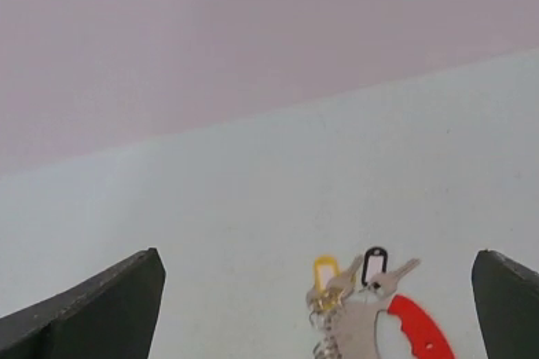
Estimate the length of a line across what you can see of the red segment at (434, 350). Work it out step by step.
True size ≈ 2.6 cm
Edges: (419, 358), (448, 344)
Size in the image = √((448 - 419)² + (358 - 344)²) = 32 px
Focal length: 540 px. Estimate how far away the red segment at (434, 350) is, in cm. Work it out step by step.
Depth = focal length · true size / size in the image = 540 · 2.6 / 32 = 43.9 cm
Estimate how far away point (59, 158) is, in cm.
90.7
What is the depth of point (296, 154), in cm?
68.9
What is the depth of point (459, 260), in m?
0.484
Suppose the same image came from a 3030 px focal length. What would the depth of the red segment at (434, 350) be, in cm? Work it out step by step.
Depth = focal length · true size / size in the image = 3030 · 2.6 / 32 = 246.2 cm
